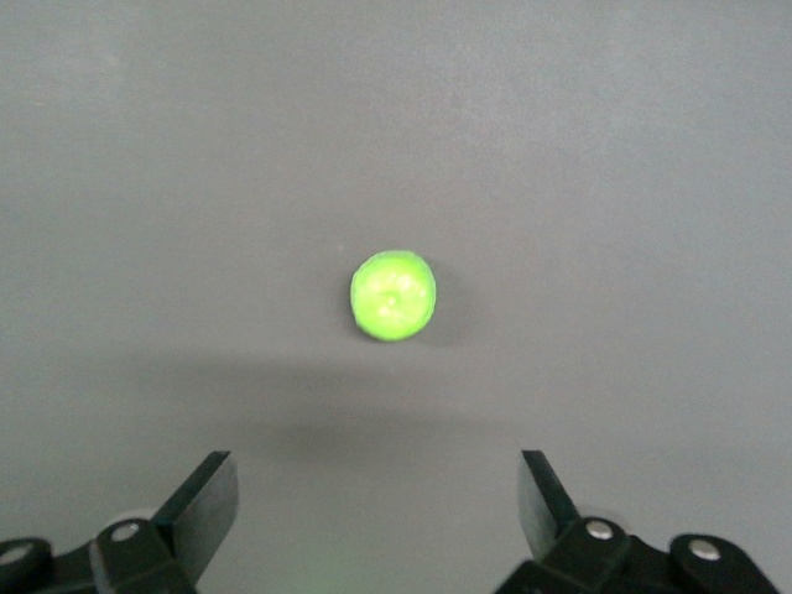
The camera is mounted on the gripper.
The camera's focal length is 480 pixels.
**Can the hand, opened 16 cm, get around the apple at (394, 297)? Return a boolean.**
True

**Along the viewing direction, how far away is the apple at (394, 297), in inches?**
Approximately 14.5 in

